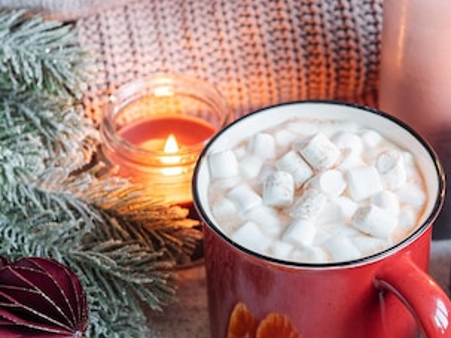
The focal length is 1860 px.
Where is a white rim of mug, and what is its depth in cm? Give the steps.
Location: (329, 104)
Edge pixels: (192, 182), (445, 185)
Size in pixels = sqrt((445 - 192)^2 + (185 - 182)^2) = 253 px
True size ≈ 9.1 cm
Distance = focal length * true size / size in pixels = 1860 * 9.1 / 253 = 66.9 cm
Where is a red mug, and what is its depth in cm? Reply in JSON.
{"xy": [331, 298], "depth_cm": 65.4}
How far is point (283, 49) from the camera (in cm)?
78.0
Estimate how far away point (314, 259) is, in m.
0.648
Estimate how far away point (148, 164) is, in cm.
73.4
